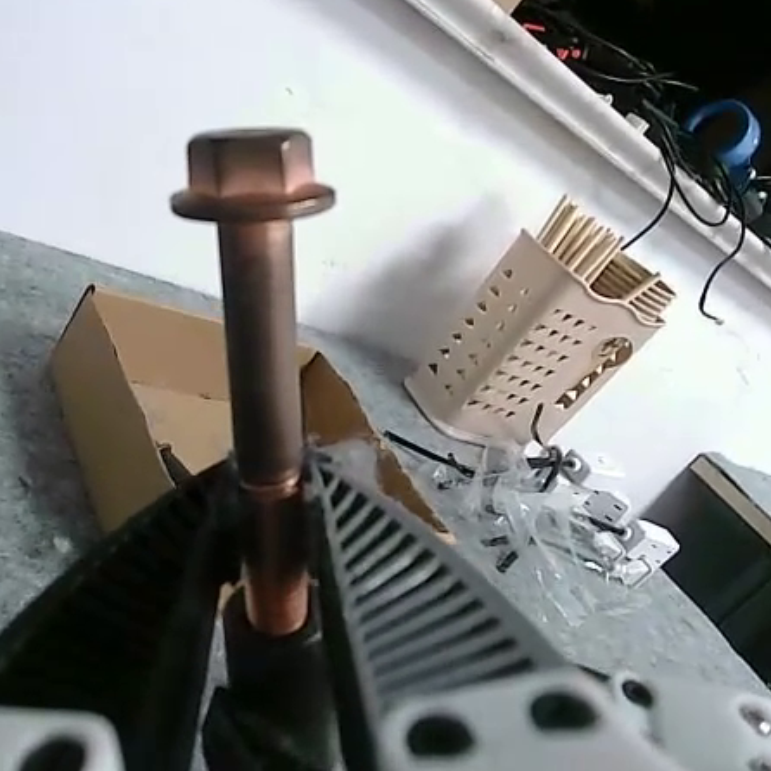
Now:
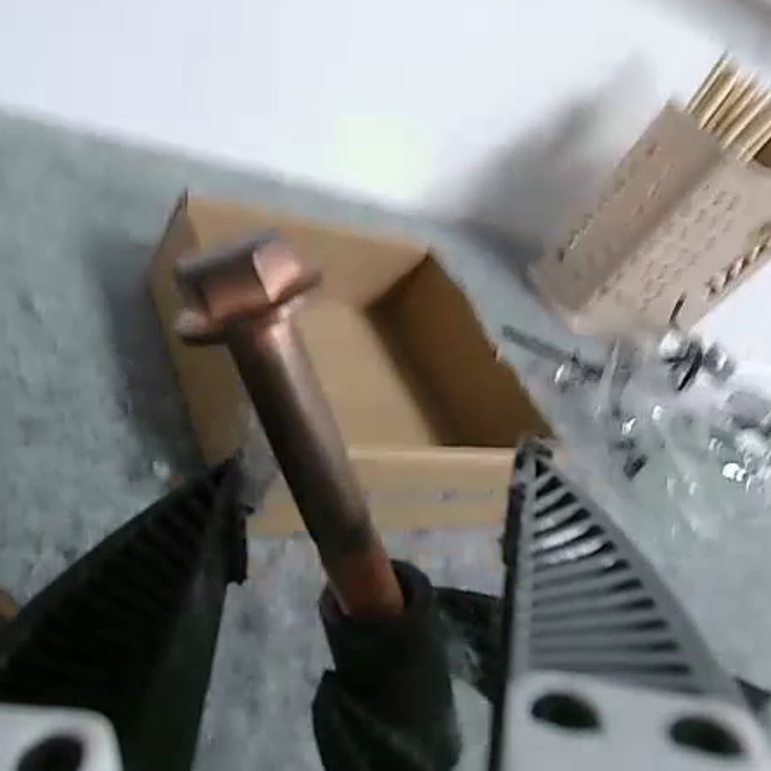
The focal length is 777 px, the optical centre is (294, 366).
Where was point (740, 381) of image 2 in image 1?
[594, 485]
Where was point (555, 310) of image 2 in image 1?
[430, 419]
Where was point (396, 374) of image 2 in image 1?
hidden
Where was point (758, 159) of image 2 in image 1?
[597, 284]
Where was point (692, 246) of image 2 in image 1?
[546, 363]
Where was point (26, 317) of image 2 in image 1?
out of view
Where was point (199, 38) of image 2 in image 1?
[108, 152]
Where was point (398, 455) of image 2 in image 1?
hidden
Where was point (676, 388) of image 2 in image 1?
[539, 490]
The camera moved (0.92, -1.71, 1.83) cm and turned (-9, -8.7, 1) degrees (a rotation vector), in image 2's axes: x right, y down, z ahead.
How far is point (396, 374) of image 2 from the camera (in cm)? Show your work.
Same point in image 1: hidden, so can't triangulate
Estimated depth ~ 41.2 cm
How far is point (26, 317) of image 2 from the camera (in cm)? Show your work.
Same point in image 1: out of view, so can't triangulate
Estimated depth ~ 31.7 cm
